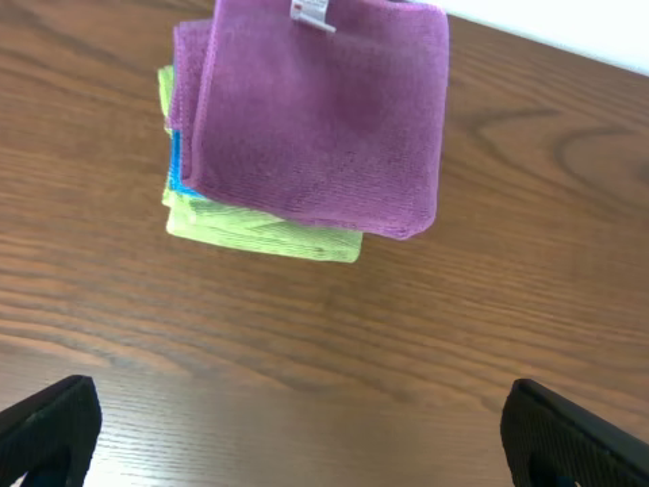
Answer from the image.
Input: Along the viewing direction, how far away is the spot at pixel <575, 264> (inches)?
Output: 16.5 inches.
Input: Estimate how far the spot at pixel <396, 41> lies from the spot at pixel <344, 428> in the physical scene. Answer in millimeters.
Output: 278 millimeters.
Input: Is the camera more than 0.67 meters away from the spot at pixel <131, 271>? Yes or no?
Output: No.
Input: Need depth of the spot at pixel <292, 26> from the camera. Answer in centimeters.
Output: 23.8 centimeters.
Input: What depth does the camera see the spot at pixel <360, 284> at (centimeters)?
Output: 36.3 centimeters.
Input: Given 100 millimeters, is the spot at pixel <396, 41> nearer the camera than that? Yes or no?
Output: No.
